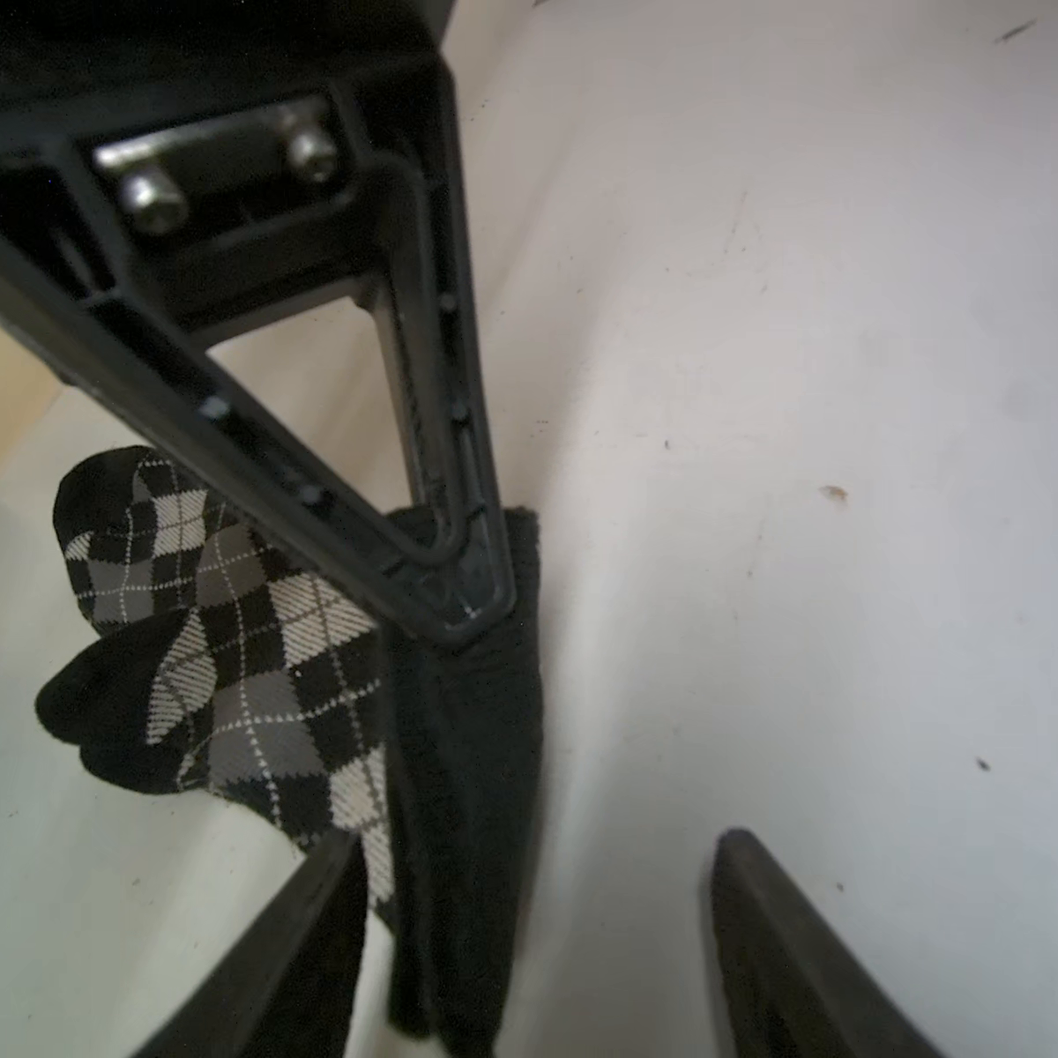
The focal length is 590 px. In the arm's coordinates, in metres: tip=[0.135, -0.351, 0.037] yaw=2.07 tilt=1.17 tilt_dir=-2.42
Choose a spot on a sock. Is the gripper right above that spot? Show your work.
Sock: at (464, 696)
Going straight down, the gripper lands at: (605, 893)
Offset right in the picture ≈ -0.002 m
Offset up in the picture ≈ 0.020 m
Picture right, in the arm's axes = (cos(yaw), sin(yaw)) = (cos(2.07), sin(2.07)) = (-0.479, 0.878)
Picture up, in the arm's axes = (-sin(yaw), cos(yaw)) = (-0.878, -0.479)
Move = offset right × picture right + offset up × picture up = -0.002 × (-0.479, 0.878) + 0.020 × (-0.878, -0.479) = (-0.017, -0.011) m
New position = tip + move = (0.135, -0.351) + (-0.017, -0.011) = (0.118, -0.362) m
Distance to move = √((-0.017)² + (-0.011)²) = 0.02025 m
Lined up (within 0.02 m)? 0.02025 ≥ 0.02, so no
